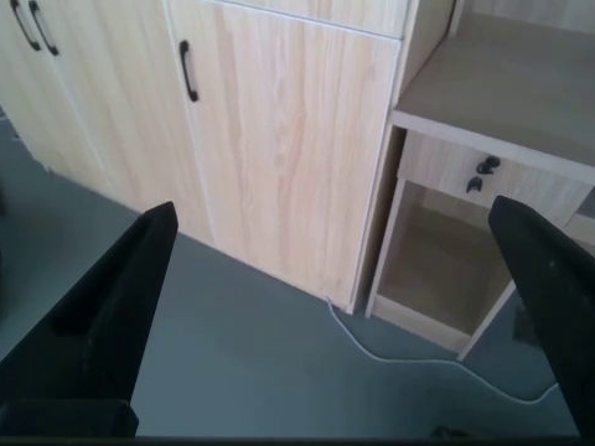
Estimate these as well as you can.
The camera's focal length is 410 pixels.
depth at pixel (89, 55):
900 mm
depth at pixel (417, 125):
663 mm
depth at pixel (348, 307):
1115 mm
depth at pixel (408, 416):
990 mm
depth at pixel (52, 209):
1354 mm
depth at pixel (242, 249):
1154 mm
